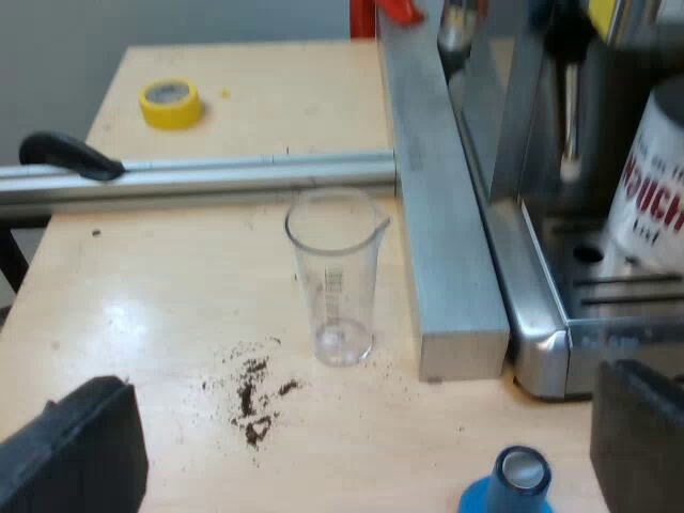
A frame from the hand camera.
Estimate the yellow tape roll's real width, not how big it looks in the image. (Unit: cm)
Somewhere near 5.6 centimeters.
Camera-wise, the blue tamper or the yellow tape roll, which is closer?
That would be the blue tamper.
